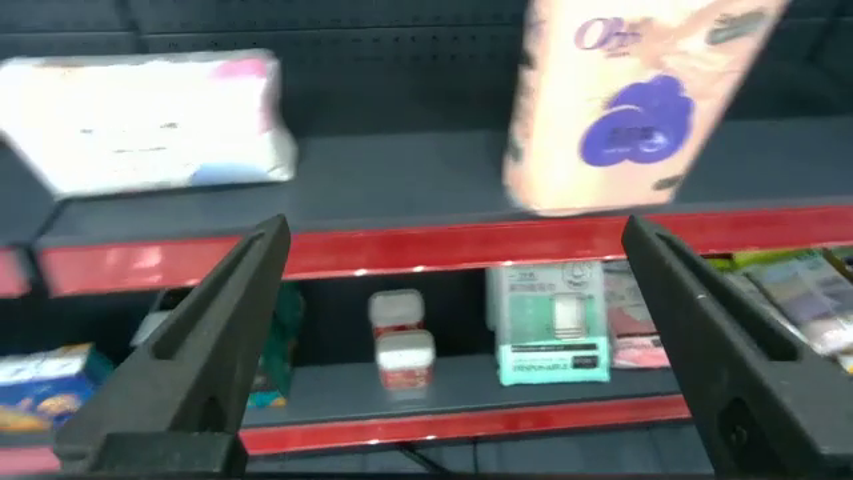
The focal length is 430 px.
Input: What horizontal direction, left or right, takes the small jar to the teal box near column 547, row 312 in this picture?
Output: Right
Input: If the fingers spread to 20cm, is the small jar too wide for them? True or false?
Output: False
